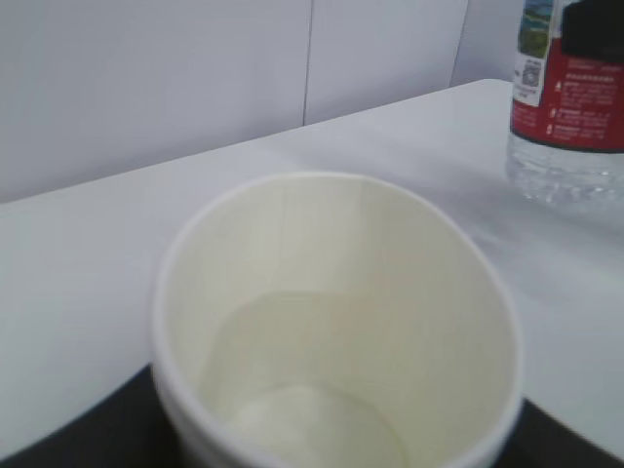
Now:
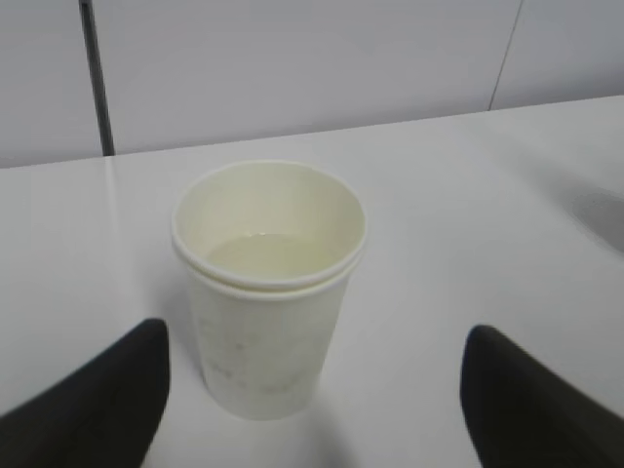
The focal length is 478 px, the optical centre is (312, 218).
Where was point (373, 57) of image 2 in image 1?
[149, 76]
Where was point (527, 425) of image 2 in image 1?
on the gripper
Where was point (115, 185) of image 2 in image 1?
out of view
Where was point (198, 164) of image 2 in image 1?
out of view
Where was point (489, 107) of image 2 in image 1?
[304, 122]
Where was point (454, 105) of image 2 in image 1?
[265, 124]
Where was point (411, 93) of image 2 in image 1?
[211, 115]
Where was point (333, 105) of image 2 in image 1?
[107, 142]
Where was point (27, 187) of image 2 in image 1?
out of view
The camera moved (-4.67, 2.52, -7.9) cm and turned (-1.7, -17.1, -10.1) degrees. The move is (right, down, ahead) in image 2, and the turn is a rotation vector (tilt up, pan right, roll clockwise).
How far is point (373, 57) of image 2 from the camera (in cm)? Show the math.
Same point in image 1: (149, 76)
Lens distortion: small
Without the rotation = (149, 76) rotated by (1.7, 17.1, 10.1) degrees = (323, 54)
Parallax in x = 323 − 373 = -50 px
Pixels from centre = 323 − 312 = 11 px
Depth = (focal length × move right − pixels from centre × move ahead) ÷ parallax = (478 × (-4.67) − 11 × (-7.9)) ÷ (-50) = (-2232.26 − (-86.9)) ÷ (-50) = -2145.36 ÷ (-50) = 42.9 cm
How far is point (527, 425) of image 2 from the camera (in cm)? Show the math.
Same point in image 1: it moves with the camera, so can't triangulate
Depth by eye ≈ 8.9 cm
